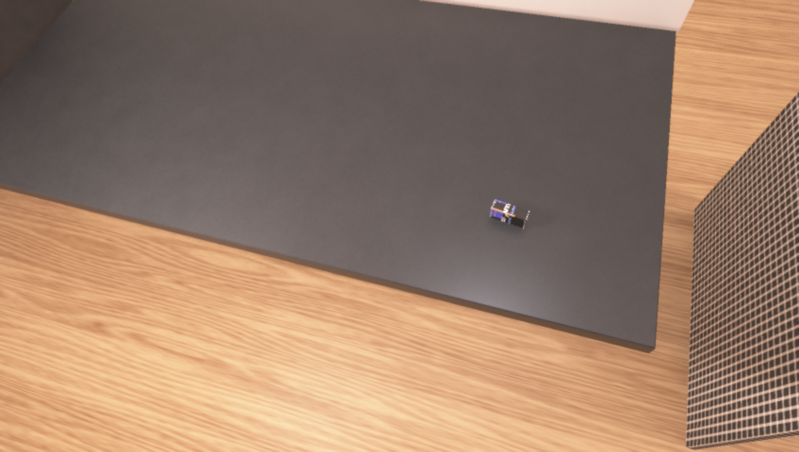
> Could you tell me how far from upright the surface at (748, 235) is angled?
Roughly 0 degrees.
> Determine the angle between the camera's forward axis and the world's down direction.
Roughly 28 degrees.
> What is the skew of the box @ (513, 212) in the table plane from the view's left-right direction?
Roughly 26 degrees.
